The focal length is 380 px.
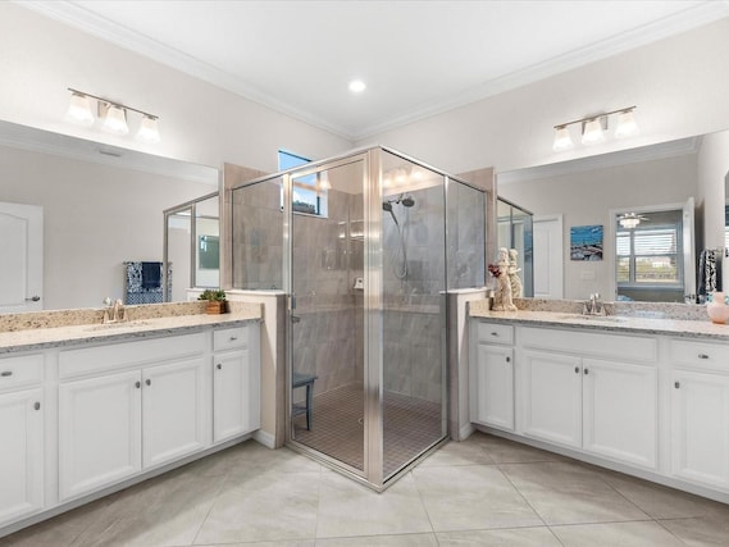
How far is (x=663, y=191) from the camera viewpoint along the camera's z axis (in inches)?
101

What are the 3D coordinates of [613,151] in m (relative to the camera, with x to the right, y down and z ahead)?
(1.78, -0.87, 2.70)

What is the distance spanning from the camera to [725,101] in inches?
92.6

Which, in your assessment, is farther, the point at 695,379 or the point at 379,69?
the point at 379,69

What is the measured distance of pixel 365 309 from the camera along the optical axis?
7.63 ft

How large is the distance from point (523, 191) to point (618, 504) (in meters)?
2.19

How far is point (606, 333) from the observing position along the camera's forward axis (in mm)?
2308

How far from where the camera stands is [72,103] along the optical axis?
7.77ft

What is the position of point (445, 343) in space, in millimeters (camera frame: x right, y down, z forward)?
(611, 533, 2874)

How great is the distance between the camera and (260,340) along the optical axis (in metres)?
2.83

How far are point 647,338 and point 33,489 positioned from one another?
3.26m

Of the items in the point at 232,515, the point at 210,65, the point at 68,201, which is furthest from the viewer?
the point at 210,65

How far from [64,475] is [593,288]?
3413 millimetres

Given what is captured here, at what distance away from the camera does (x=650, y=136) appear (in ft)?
8.47

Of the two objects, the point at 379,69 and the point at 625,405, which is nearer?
the point at 625,405

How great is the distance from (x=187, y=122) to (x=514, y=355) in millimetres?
2987

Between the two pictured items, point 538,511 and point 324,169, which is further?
point 324,169

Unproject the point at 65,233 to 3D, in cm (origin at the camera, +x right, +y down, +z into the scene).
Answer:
(-181, -24, 233)

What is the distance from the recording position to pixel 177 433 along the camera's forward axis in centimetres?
232

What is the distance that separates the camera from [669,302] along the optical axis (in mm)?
2537

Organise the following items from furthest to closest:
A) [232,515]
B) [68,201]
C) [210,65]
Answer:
[210,65] > [68,201] > [232,515]

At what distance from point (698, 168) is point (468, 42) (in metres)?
1.74

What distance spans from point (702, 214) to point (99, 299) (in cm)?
391
